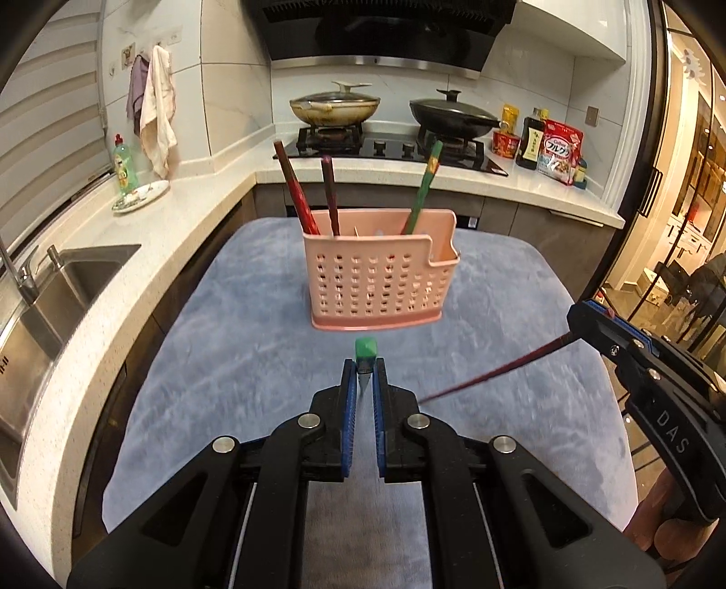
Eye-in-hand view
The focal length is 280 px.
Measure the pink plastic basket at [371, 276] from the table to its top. 14.2cm.
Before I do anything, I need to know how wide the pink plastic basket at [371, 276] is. 17.7cm.
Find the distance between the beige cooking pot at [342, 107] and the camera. 72.9cm.
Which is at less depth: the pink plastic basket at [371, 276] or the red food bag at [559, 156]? The pink plastic basket.
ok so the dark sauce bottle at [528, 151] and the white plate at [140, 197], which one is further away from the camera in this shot The dark sauce bottle.
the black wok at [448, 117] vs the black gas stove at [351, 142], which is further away The black gas stove.
